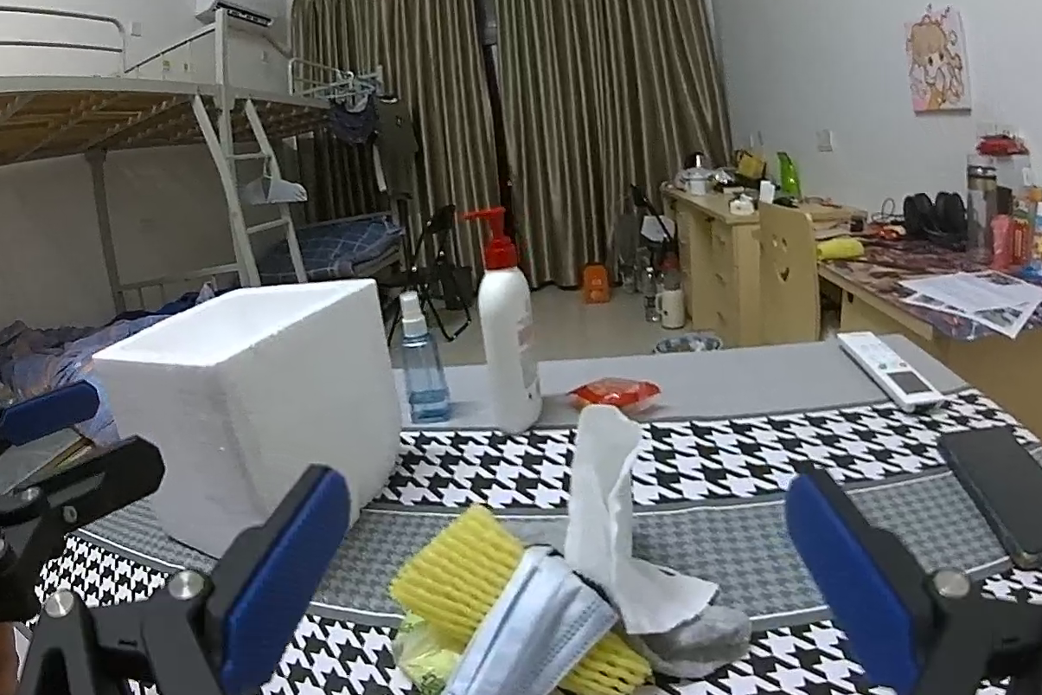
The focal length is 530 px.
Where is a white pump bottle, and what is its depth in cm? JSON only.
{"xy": [508, 337], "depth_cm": 45.3}
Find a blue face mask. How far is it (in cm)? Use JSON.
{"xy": [525, 645], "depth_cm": 19.1}
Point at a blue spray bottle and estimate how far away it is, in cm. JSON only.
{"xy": [419, 361], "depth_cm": 50.2}
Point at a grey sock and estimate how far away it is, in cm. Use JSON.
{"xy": [699, 633], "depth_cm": 21.3}
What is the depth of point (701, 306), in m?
2.770
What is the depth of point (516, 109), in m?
3.705
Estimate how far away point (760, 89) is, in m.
2.810
